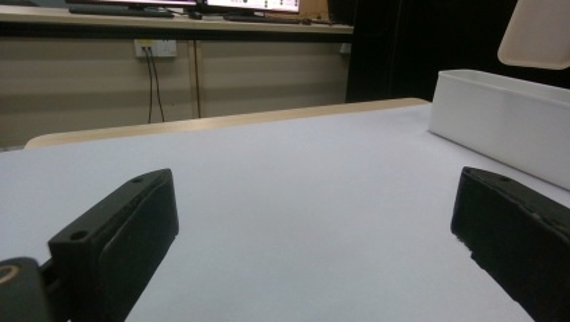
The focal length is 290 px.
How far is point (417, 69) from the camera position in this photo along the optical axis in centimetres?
135.1

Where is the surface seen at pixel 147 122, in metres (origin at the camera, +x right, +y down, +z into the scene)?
(-0.656, -0.182, 1.391)

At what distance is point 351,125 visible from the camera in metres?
0.476

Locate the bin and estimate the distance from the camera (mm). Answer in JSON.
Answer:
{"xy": [504, 124], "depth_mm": 368}

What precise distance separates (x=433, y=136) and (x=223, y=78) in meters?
1.241

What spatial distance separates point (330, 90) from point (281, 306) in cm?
180.7

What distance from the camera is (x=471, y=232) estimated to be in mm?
85

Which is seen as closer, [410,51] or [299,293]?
[299,293]

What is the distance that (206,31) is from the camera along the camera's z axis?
103.0 cm

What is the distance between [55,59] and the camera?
112.5 centimetres

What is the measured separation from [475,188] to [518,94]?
35.8 centimetres

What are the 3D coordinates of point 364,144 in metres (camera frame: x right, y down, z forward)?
(0.115, -0.023, 0.412)

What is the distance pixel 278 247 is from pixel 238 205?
6.2 cm

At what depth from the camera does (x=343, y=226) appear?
0.838ft

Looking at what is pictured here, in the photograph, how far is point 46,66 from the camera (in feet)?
3.680

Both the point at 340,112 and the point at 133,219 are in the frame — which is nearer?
the point at 133,219

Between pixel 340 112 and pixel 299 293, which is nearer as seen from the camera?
pixel 299 293

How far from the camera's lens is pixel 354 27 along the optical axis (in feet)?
4.368
